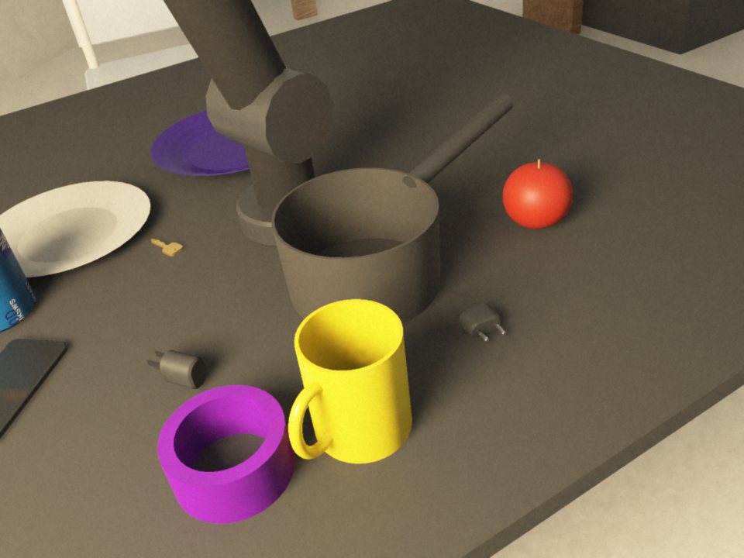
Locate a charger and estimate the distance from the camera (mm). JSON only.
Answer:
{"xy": [180, 368], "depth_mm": 644}

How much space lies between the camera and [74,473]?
59.6 cm

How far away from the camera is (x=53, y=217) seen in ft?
3.082

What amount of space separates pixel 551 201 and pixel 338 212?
23.7cm

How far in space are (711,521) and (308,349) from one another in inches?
37.86

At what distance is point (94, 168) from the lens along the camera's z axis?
1.052 metres

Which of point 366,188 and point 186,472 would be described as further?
point 366,188

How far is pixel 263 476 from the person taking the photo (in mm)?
529

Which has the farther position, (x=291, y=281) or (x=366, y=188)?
(x=366, y=188)

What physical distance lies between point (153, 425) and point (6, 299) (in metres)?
0.249

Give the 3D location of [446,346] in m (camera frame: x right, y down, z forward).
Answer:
(0.071, 0.065, 0.672)

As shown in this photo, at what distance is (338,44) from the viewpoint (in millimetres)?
1371

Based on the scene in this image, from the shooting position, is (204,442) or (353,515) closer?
(353,515)

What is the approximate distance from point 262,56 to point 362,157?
0.301 meters

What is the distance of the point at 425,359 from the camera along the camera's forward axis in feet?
2.169

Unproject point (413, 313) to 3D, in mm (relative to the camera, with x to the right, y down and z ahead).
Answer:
(42, 35, 705)

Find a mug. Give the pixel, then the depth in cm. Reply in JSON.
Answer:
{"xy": [354, 398], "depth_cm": 52.6}

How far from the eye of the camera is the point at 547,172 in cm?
77.1

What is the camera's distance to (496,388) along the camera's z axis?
62.3cm
